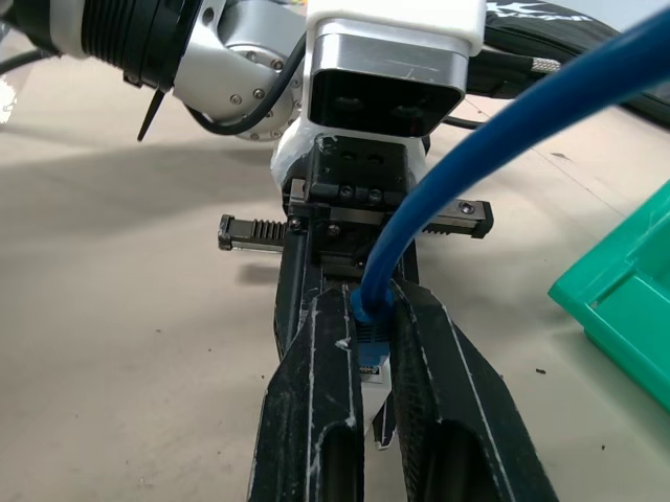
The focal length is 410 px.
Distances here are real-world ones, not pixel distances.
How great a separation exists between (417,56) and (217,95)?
12.4 centimetres

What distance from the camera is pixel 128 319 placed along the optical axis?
17.0 centimetres

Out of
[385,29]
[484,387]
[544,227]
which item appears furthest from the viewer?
[544,227]

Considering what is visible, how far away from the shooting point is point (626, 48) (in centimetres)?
4.5

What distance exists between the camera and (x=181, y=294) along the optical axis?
0.18 meters

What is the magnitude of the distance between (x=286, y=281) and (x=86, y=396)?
0.277 ft

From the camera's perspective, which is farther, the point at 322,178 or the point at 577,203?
the point at 577,203

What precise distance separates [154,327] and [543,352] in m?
0.17

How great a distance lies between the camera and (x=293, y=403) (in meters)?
0.06

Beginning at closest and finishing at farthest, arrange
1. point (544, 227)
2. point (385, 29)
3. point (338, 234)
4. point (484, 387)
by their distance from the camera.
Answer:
point (484, 387), point (385, 29), point (338, 234), point (544, 227)

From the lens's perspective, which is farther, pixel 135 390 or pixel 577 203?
pixel 577 203

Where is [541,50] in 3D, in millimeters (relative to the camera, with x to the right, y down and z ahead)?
(200, -189, 385)

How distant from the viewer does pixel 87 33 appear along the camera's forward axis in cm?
17.4

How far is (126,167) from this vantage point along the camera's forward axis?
24.3cm

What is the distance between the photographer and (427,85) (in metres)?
0.10

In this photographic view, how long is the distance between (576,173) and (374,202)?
23.8 centimetres

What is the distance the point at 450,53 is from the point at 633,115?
1.419ft

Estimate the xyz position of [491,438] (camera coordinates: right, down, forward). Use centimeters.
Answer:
(2.3, 2.6, 5.7)

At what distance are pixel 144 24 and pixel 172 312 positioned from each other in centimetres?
12.2

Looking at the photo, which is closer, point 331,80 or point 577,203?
point 331,80

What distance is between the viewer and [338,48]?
3.99 inches

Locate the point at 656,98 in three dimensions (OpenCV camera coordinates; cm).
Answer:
(31.6, -14.7, 39.4)

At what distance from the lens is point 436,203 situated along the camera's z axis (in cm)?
6.3
